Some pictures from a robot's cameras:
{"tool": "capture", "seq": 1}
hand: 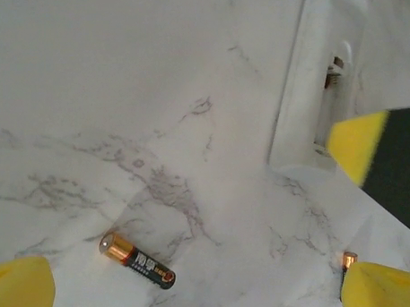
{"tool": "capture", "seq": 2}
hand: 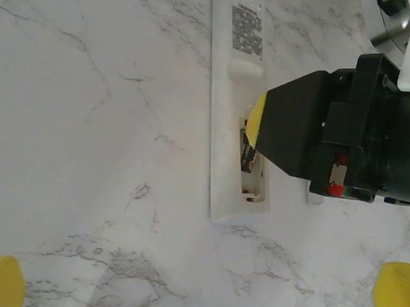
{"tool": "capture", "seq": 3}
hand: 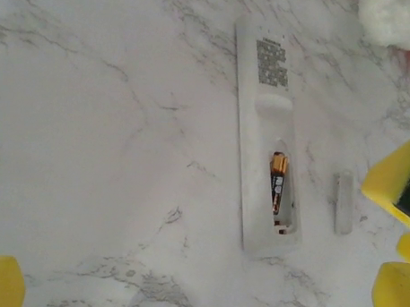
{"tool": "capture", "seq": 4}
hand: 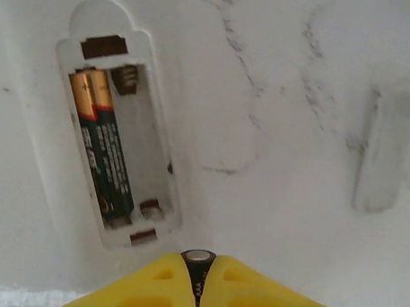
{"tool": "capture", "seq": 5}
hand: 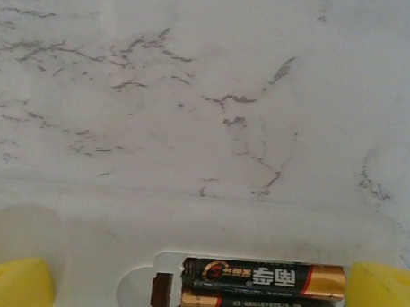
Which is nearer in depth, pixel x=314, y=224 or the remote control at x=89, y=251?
remote control at x=89, y=251
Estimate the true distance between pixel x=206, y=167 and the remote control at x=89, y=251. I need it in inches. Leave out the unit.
1.7
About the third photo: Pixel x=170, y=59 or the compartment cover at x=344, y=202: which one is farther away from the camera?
compartment cover at x=344, y=202
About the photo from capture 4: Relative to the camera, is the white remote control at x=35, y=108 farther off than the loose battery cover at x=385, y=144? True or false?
false
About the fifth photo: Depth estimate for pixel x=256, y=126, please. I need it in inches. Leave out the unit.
4.4
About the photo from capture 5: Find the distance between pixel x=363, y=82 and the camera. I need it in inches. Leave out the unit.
4.6
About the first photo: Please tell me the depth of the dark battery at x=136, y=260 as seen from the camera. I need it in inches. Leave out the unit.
6.1
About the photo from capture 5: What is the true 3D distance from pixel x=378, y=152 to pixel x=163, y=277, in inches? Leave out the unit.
3.2
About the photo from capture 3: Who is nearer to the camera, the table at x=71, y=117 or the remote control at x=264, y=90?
table
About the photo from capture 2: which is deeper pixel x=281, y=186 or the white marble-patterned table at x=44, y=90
pixel x=281, y=186
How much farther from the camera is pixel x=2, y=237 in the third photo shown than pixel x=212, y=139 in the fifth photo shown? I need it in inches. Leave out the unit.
2.1
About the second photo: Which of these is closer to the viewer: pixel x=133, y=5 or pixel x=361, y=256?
pixel x=133, y=5
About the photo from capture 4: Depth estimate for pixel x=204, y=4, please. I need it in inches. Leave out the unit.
4.8
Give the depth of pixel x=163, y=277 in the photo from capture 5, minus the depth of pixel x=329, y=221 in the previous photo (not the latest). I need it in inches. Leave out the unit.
-2.7
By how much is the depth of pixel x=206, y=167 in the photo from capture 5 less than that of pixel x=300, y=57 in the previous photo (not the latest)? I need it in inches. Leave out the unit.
1.2
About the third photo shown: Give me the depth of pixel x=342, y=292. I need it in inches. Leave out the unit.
12.6
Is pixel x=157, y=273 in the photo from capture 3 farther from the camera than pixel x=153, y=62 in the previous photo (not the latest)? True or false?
true
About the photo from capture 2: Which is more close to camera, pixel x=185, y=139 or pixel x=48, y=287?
pixel x=48, y=287
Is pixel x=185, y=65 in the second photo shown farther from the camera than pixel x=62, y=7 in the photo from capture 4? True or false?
true
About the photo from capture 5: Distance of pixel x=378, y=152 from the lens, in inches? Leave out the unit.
4.7
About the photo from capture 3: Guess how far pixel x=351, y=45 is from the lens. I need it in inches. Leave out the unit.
15.2
